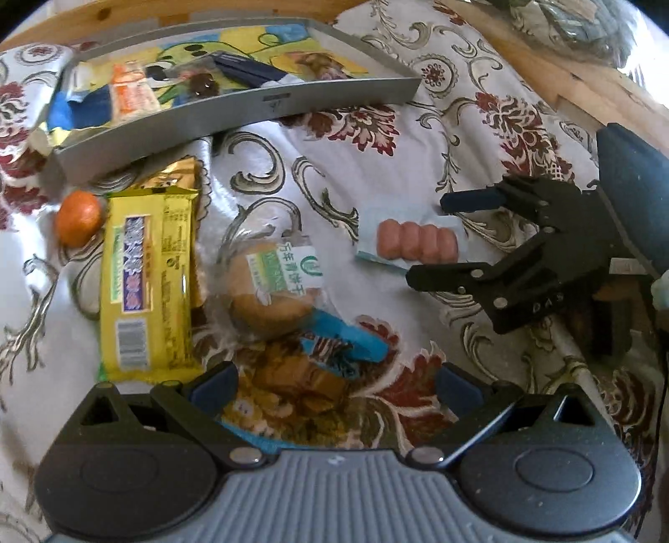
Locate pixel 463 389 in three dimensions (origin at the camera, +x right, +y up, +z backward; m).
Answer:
(0.047, -0.037, -0.105)

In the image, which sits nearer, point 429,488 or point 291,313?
point 429,488

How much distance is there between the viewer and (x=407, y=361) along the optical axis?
16.2 centimetres

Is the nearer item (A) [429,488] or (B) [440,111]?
(A) [429,488]

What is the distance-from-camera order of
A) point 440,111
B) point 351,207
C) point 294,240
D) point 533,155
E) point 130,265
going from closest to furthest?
1. point 130,265
2. point 294,240
3. point 351,207
4. point 533,155
5. point 440,111

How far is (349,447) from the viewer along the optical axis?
0.419 ft

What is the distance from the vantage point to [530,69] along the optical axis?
0.383 m

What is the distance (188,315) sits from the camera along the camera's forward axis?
14.5cm

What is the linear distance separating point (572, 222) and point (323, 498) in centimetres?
20.8

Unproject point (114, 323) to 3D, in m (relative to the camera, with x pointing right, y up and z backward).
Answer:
(-0.112, -0.017, -0.126)

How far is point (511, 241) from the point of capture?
0.251 meters

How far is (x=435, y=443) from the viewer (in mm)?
63

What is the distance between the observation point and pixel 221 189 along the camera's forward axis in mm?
187

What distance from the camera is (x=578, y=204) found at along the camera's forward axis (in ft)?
0.546

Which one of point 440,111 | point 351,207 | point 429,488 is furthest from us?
point 440,111

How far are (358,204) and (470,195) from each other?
0.304 ft

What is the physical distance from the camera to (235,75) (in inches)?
9.46

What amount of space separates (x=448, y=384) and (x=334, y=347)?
0.061 m

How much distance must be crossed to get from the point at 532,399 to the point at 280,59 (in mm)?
403

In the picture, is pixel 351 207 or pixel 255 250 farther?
pixel 351 207

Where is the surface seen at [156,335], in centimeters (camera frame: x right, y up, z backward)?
(-9.0, -2.3, -13.5)

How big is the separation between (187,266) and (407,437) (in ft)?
0.452

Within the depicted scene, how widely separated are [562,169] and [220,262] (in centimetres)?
35.7
